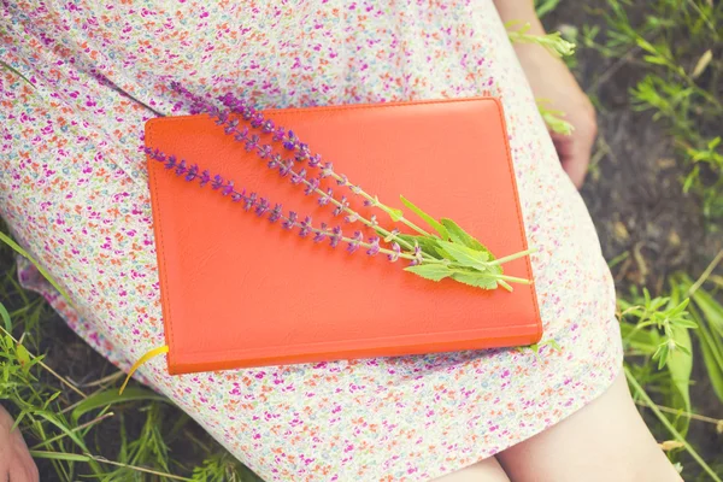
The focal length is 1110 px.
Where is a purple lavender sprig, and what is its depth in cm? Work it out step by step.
Location: (422, 247)
Opposite edges: (176, 88), (509, 287)
Apparent size = √((509 − 176)² + (287 − 88)²) = 388 px
Actual size ≈ 22.1 cm
Depth = focal length × actual size ÷ apparent size = 1110 × 22.1 ÷ 388 = 63.2 cm
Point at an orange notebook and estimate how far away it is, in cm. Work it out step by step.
Location: (319, 282)
Opposite edges: (160, 264), (518, 213)
Apparent size = √((518 − 160)² + (264 − 213)²) = 362 px
Actual size ≈ 20.9 cm
Depth = focal length × actual size ÷ apparent size = 1110 × 20.9 ÷ 362 = 64.1 cm
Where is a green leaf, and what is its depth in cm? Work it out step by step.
Location: (113, 399)
Opposite edges: (74, 409), (168, 399)
Apparent size = √((168 − 74)² + (409 − 399)²) = 95 px
Actual size ≈ 6.8 cm
Depth = focal length × actual size ÷ apparent size = 1110 × 6.8 ÷ 95 = 79.5 cm
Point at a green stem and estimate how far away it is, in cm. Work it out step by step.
Location: (513, 257)
Opposite edges: (488, 263), (538, 250)
Apparent size = √((538 − 488)² + (263 − 250)²) = 52 px
Actual size ≈ 3.0 cm
Depth = focal length × actual size ÷ apparent size = 1110 × 3.0 ÷ 52 = 64.0 cm
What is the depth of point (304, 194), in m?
0.643
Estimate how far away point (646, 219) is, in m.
0.977
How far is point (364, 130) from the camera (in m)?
0.660
